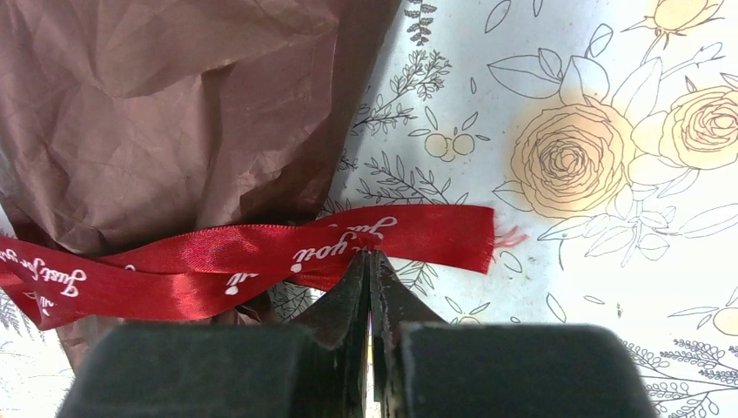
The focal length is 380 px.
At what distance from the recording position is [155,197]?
0.136 metres

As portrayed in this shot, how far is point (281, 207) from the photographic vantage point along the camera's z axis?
0.142 meters

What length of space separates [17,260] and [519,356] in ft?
0.659

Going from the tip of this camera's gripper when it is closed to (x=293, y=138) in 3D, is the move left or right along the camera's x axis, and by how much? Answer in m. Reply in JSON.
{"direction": "left", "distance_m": 0.025}

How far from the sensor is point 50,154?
12.7 cm

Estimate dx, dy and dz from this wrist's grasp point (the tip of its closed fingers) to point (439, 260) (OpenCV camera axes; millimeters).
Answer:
(28, 1, 3)

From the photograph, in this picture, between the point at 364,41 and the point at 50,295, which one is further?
the point at 50,295

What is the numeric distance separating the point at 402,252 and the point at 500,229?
0.129 ft

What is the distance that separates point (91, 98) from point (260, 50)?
58mm

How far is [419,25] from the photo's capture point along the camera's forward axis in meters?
0.141

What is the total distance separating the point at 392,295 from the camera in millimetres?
96

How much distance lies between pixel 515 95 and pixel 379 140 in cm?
5.4

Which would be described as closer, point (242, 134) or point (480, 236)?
point (242, 134)

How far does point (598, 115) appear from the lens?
12.8 centimetres

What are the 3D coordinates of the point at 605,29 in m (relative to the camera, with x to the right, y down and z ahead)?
(0.076, -0.060, 0.122)

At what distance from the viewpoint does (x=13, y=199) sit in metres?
0.145

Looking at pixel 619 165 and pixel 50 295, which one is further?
pixel 50 295

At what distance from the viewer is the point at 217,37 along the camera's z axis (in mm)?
113

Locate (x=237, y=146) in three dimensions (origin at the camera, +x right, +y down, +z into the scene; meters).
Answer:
(-0.046, -0.022, 0.127)

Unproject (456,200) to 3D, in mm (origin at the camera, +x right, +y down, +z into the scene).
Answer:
(33, -5, 150)

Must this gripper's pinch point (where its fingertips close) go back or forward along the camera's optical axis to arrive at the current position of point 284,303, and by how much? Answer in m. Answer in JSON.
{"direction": "forward", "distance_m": 0.035}

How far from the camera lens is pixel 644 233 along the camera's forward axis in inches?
5.15

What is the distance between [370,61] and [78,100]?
0.316ft

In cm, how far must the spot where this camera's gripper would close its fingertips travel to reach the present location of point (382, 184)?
3.2

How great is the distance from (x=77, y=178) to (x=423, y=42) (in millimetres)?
134
